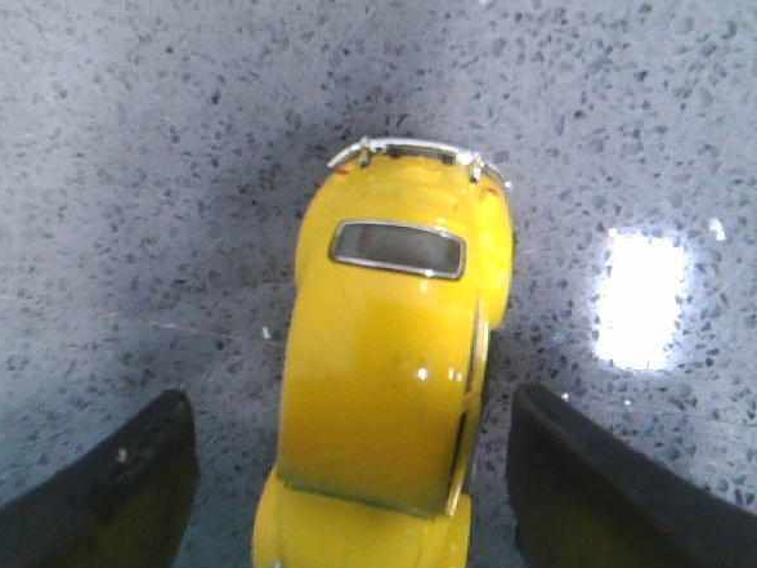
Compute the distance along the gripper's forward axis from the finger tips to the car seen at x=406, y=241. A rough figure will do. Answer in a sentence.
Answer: The gripper's remaining advance to be level with the car seen at x=406, y=241 is 1cm.
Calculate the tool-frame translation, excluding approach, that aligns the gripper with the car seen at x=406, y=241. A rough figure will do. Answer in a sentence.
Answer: The in-plane displacement from the gripper axis to the car seen at x=406, y=241 amounts to 1cm right and 4cm up.
